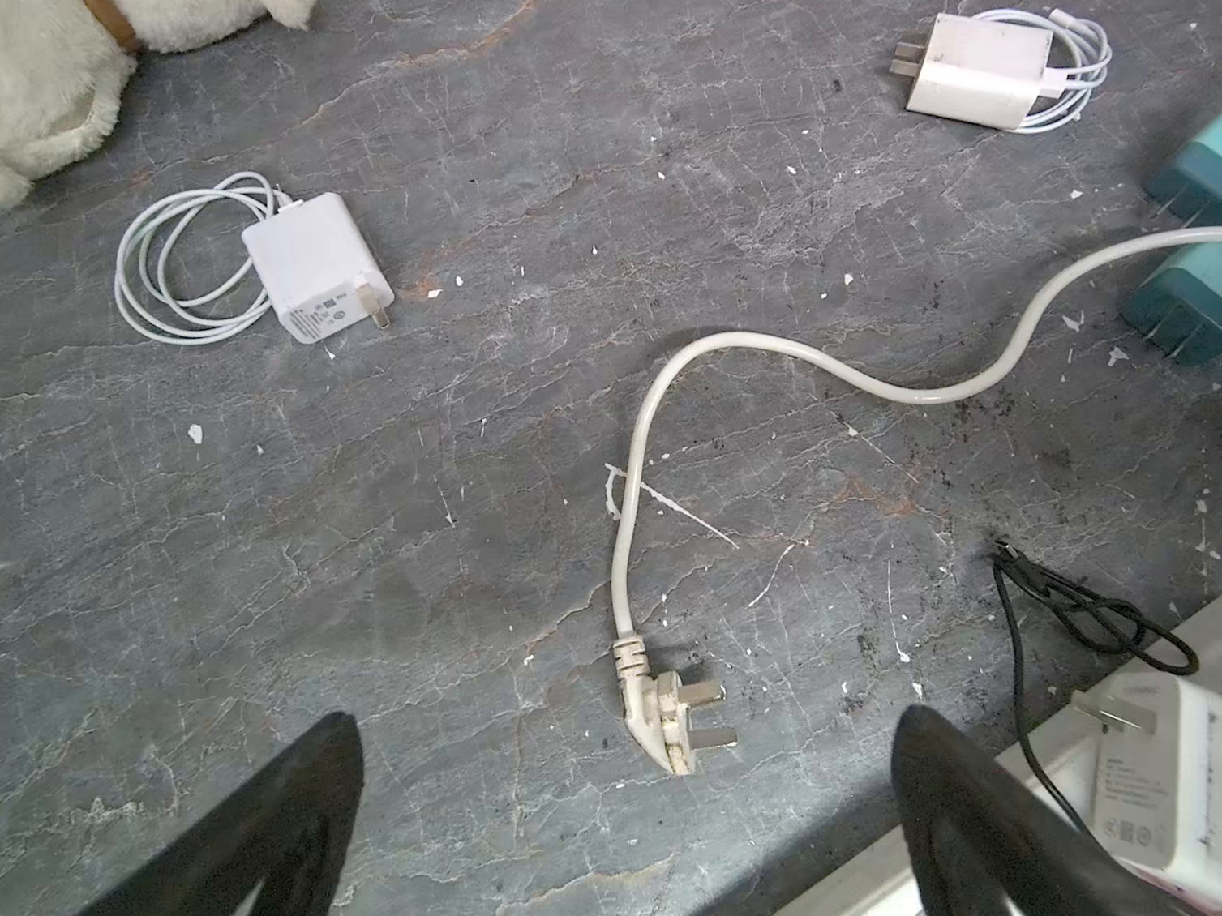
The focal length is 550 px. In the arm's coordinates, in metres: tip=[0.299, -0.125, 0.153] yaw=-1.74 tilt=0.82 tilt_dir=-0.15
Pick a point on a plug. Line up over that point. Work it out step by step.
Plug: at (1199, 306)
Going straight down, the gripper lands at: (632, 696)
Error right in the picture ~ 0.259 m
Error up in the picture ~ 0.150 m
Picture right, in the arm's axes = (cos(yaw), sin(yaw)) = (cos(-1.74), sin(-1.74)) = (-0.168, -0.986)
Picture up, in the arm's axes = (-sin(yaw), cos(yaw)) = (0.986, -0.168)
Move = error right * picture right + error up * picture up = 0.259 * (-0.168, -0.986) + 0.150 * (0.986, -0.168) = (0.104, -0.281) m
Target = tip + move = (0.299, -0.125) + (0.104, -0.281) = (0.403, -0.406) m
Distance to move = sqrt(0.104**2 + (-0.281)**2) = 0.300 m
Lined up before the move (within 0.02 m)? 0.300 >= 0.02, so no
